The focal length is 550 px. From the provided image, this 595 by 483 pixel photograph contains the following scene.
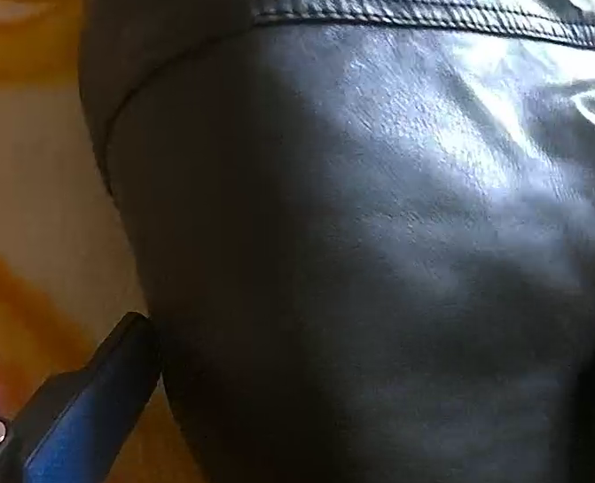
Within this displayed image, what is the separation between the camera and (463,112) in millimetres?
104

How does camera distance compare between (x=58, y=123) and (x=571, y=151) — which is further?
(x=58, y=123)

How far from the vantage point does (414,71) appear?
0.335 ft

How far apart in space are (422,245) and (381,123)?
0.077ft

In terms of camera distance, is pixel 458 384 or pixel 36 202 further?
pixel 36 202

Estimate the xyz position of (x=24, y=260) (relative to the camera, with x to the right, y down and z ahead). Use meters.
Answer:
(-0.084, 0.008, 0.153)

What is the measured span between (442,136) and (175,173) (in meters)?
0.050

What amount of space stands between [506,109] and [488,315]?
0.153 ft

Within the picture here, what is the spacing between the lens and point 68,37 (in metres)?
0.198

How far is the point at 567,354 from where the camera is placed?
9.4 cm

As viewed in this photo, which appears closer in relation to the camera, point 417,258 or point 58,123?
point 417,258

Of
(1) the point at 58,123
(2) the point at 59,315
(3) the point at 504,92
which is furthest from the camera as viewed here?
(1) the point at 58,123

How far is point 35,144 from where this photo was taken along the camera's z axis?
0.172 m

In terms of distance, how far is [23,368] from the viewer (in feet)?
0.454

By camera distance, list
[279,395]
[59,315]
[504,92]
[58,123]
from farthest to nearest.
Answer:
1. [58,123]
2. [59,315]
3. [504,92]
4. [279,395]

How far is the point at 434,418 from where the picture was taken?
82 mm

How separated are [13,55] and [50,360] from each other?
12.3cm

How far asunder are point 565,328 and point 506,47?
0.066 metres

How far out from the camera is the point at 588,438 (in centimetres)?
9.1

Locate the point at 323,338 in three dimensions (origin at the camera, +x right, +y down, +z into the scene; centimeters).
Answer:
(0.4, 1.5, 8.2)

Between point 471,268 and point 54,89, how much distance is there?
165mm

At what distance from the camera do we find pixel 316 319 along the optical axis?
0.083 metres

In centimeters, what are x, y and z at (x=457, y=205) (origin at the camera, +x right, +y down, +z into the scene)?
(2.9, -0.6, 9.6)
